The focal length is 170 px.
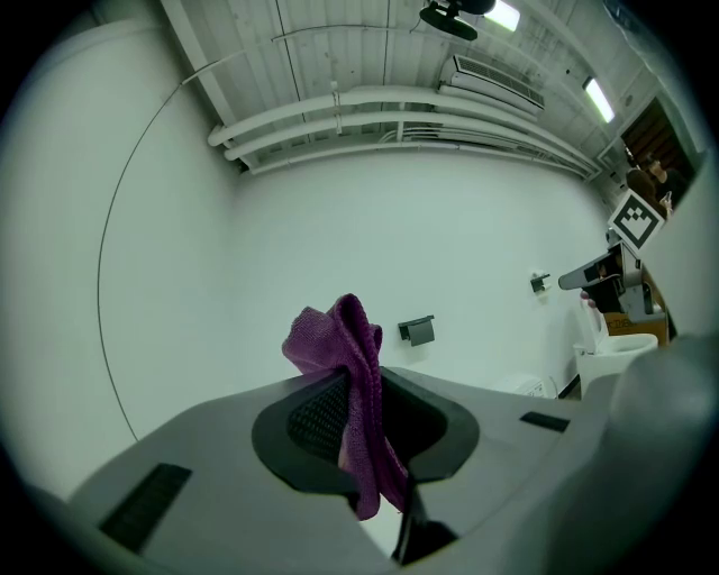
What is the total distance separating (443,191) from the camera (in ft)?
3.900

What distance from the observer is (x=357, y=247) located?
1056mm

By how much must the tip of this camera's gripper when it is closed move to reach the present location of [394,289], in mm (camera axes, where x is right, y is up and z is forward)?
(198, 33, 886)

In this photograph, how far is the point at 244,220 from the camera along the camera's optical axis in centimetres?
111.0

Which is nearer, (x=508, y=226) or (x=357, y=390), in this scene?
(x=357, y=390)

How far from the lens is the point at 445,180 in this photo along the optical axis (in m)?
1.221

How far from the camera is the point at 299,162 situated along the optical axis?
1259 mm

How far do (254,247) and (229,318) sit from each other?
1.653 feet

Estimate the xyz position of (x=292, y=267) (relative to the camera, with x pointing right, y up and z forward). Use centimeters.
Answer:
(-42.4, 11.2, 102.0)

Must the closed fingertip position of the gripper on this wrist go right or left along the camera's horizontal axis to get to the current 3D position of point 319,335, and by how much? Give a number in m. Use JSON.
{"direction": "left", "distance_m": 0.034}

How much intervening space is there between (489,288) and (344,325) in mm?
1272

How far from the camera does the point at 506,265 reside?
1.043m

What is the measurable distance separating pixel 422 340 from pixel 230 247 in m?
1.418

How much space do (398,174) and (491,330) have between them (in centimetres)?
135.7

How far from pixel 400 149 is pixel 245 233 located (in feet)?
4.975

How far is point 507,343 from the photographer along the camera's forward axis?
0.915m

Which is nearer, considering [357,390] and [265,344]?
[357,390]

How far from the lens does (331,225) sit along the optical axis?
1.095 metres

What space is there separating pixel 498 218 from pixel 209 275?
7.029 ft

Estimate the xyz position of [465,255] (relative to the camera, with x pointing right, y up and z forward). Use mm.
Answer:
(730, 210, 1055)

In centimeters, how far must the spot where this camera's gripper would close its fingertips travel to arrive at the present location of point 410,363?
92.3

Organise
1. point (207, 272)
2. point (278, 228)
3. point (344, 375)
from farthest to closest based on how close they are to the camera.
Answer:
point (278, 228) → point (207, 272) → point (344, 375)

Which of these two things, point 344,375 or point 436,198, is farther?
point 436,198

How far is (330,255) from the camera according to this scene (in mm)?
1041

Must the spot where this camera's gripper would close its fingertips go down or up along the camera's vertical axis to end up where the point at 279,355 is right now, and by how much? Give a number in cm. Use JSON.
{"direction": "down", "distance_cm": 35.4}

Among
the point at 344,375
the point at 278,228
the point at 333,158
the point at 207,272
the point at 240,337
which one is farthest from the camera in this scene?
the point at 333,158

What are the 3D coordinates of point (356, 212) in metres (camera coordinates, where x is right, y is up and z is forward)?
(-0.025, 0.507, 1.121)
